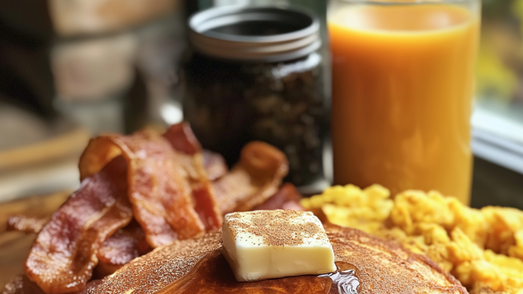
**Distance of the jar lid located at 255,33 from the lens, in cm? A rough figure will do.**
Roughly 66 cm from the viewpoint.

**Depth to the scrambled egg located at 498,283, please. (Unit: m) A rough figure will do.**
Roughly 0.50 m.

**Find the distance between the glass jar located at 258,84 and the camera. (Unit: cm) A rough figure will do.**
The glass jar located at 258,84 sits about 62 cm away.

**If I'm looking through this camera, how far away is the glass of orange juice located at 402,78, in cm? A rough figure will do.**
Its depth is about 59 cm.

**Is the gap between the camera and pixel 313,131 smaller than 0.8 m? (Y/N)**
Y.

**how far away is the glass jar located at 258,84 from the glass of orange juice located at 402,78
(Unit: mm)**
Estimated: 77 mm.

